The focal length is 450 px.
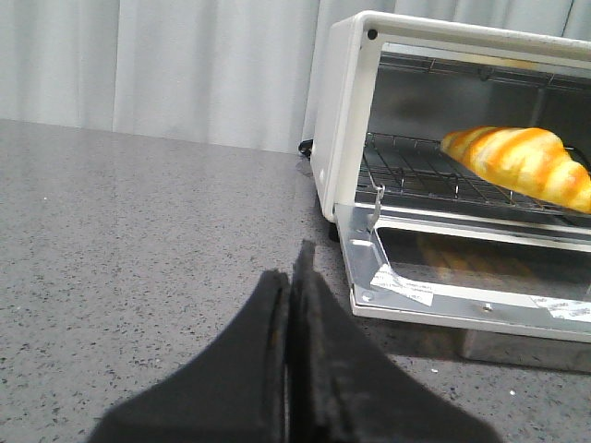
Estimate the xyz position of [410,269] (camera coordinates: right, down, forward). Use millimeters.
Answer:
(100, 59, 396)

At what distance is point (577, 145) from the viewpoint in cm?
54.1

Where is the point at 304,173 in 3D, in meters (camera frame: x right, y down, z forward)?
(0.012, -0.040, 0.669)

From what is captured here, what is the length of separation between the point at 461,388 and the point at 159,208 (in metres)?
0.327

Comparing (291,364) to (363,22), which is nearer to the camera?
(291,364)

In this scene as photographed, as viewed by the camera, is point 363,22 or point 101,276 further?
point 363,22

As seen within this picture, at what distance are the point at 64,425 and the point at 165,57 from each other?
62.5 centimetres

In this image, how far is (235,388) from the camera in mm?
65

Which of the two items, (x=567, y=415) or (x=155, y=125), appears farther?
(x=155, y=125)

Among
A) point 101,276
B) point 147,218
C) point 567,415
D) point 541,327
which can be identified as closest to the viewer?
point 567,415

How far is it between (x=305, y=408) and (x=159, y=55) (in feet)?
2.395

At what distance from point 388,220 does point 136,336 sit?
0.225 meters

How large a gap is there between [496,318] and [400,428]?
24.4 cm

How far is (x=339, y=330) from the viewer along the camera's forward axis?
87mm

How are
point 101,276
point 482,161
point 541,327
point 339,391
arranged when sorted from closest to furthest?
point 339,391
point 541,327
point 101,276
point 482,161

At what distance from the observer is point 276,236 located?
0.429 metres

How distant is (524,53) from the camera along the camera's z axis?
1.187 ft

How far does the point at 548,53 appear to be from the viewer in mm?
361

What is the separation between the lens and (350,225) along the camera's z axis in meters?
0.368

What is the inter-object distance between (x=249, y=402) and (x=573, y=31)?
831mm

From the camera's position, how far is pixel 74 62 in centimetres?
71.8

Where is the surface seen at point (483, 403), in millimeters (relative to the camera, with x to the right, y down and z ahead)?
(102, 111, 249)

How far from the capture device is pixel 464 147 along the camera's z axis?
1.409ft
